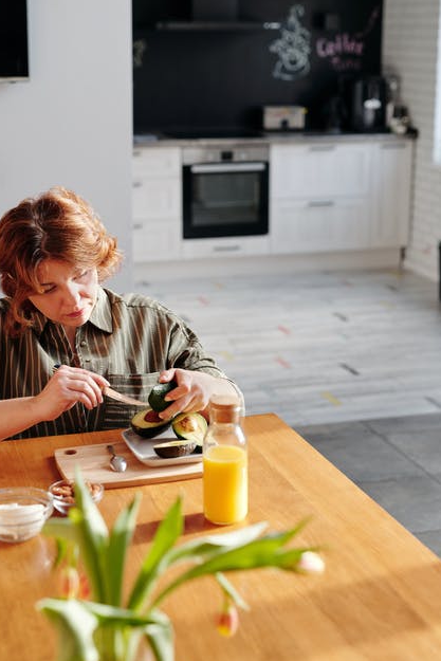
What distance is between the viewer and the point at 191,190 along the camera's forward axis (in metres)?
6.63

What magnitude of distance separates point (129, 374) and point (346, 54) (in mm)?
5686

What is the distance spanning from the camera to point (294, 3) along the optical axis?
7.22 m

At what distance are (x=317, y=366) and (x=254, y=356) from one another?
0.34 m

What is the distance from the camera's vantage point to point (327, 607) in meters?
1.42

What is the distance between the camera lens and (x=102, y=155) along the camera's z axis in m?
3.73

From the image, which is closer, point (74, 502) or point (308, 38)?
point (74, 502)

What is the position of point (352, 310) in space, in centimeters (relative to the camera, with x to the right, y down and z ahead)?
(77, -12, 604)

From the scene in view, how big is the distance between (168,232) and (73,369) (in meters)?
4.83

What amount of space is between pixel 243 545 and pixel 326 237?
613 cm

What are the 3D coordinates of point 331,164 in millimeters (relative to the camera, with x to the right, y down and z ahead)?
(738, -1103, 6889)

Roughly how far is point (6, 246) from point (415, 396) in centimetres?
289

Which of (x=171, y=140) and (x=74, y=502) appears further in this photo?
(x=171, y=140)

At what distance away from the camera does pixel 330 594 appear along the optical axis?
1.45m

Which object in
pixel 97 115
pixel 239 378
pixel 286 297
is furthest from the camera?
pixel 286 297

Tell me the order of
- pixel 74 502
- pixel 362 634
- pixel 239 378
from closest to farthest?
pixel 362 634
pixel 74 502
pixel 239 378

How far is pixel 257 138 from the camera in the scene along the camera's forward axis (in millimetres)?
6677

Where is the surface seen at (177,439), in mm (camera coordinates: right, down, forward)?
(-82, 206, 1957)

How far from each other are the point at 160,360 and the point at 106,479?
0.47m

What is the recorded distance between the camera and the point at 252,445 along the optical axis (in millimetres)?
2026

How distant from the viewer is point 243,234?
6.82 m

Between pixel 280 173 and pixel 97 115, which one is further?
pixel 280 173

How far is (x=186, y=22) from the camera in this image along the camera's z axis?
262 inches
